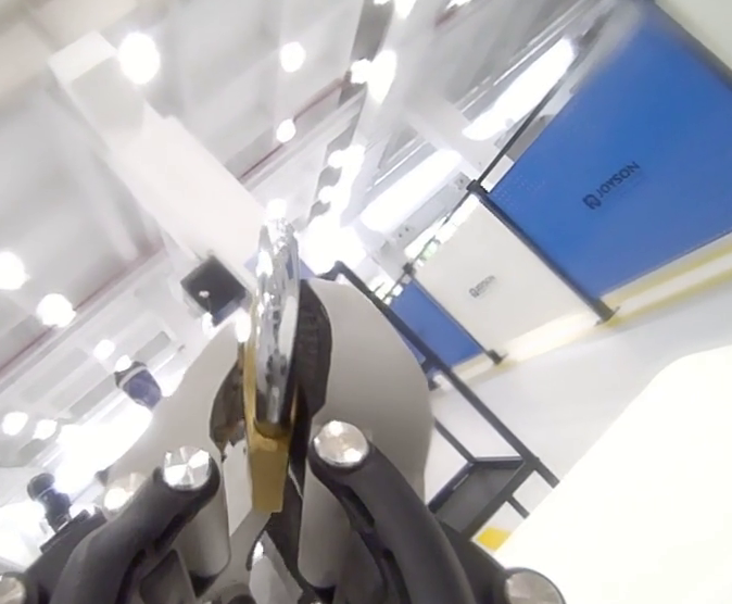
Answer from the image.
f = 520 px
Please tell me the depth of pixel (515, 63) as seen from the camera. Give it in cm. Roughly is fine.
596 cm.
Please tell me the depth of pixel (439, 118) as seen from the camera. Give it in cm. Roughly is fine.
564 cm.
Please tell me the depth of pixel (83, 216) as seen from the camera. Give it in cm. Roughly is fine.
388 cm.
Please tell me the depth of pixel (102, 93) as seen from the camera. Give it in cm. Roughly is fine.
254 cm.
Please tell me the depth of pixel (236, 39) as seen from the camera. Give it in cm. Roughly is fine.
365 cm.
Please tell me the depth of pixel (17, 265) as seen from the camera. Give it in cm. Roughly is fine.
370 cm.
